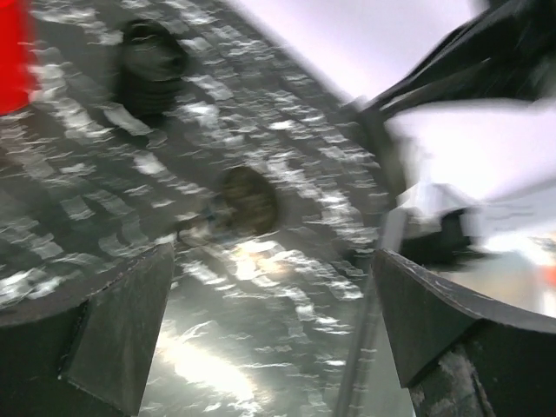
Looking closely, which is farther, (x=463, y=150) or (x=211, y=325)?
(x=463, y=150)

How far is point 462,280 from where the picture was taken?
681 mm

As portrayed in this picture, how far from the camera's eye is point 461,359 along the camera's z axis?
3.15 inches

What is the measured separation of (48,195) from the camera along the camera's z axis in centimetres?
36.2

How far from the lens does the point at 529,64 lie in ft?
0.525

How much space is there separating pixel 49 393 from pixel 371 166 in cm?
65.5

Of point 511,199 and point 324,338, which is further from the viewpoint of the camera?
point 511,199

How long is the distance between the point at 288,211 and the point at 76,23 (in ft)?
1.274

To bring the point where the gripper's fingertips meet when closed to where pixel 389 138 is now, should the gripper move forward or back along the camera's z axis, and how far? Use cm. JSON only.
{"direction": "forward", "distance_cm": 9.0}

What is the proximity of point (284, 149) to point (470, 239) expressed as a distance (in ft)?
1.025

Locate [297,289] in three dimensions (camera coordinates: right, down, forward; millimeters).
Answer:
(26, 111, 482)

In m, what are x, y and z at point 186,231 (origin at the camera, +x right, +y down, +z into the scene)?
(-0.117, 0.025, 0.427)

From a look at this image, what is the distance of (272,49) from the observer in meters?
0.640

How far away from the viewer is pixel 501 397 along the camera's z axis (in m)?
0.068

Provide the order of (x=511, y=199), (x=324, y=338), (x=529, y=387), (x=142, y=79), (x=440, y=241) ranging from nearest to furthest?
(x=529, y=387) < (x=142, y=79) < (x=324, y=338) < (x=440, y=241) < (x=511, y=199)

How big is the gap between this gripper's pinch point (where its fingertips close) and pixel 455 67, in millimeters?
155

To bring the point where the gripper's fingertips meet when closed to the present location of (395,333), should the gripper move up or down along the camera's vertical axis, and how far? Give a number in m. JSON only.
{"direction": "down", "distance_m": 0.025}

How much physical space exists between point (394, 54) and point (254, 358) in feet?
1.943

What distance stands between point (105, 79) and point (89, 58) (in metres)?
0.035

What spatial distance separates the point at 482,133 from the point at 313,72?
0.390m

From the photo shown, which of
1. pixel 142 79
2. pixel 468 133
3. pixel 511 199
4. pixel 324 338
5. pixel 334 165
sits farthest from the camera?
pixel 511 199

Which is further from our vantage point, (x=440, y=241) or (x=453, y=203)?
(x=453, y=203)

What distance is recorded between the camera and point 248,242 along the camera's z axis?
467 mm

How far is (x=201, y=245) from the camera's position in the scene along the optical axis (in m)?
0.431

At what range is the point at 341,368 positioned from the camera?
0.474 m

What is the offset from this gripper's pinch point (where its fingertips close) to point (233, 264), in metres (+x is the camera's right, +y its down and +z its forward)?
(-0.058, 0.050, 0.295)

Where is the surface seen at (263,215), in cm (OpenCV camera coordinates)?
(-2.2, 0.6, 48.8)
